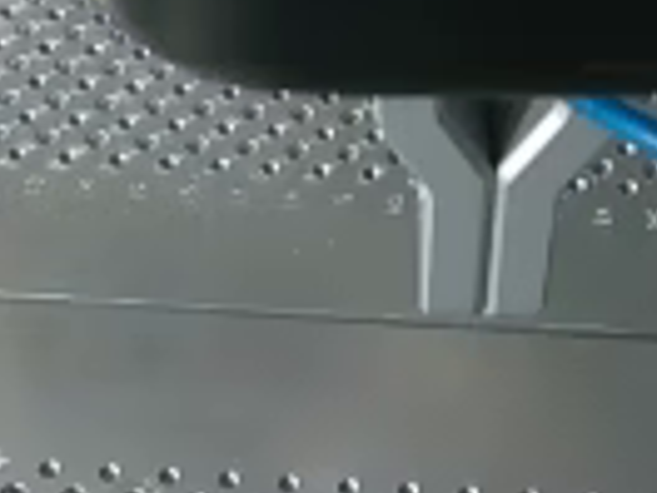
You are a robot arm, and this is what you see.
Estimate how far from the lens pixel (500,351) is. A rough figure will do. Say it as you would aloud.
Answer: fifty-three centimetres
Looking at this photo, what's the depth of pixel (211,455)? A rough figure will do. Say it as you would aloud.
Answer: fifty-one centimetres
Camera distance of pixel (340,385)? A rough figure will do. Say it as you would aloud.
Answer: fifty-three centimetres
Give the depth of pixel (286,331) relative to the camera. A rough figure will do. Say it as you would aloud.
Answer: fifty-four centimetres
Is pixel (131,311) less than 40 centimetres out from the lens? Write 1 for yes and 0 for no.
Answer: 0
